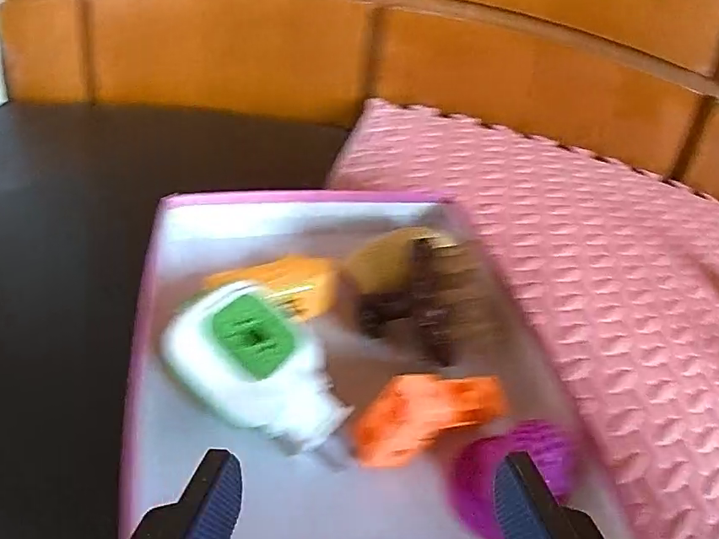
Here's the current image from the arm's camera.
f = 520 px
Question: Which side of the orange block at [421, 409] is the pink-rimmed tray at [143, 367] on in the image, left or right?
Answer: Left.

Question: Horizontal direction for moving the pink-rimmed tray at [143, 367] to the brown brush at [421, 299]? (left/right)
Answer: Right.

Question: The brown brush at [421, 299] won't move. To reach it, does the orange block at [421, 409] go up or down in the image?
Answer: Up.

